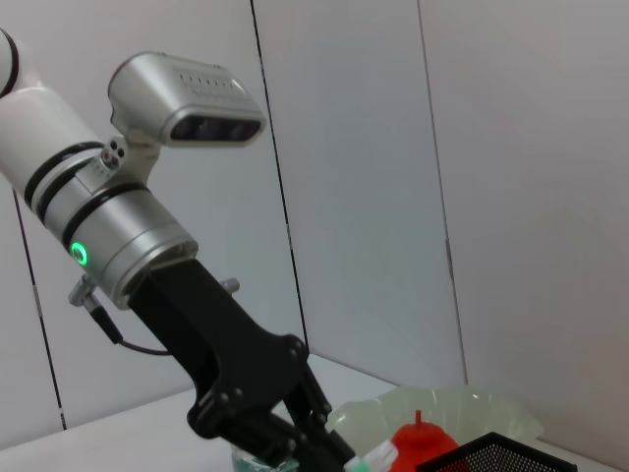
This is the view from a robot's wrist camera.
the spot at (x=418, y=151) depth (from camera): 688 millimetres
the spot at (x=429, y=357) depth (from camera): 750 millimetres
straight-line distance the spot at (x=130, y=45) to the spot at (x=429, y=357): 616 millimetres
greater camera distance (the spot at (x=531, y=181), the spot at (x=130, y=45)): The spot at (x=130, y=45)
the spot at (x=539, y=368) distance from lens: 600 millimetres
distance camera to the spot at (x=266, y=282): 1006 millimetres
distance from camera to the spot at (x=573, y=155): 516 millimetres
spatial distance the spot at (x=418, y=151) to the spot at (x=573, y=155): 204 millimetres
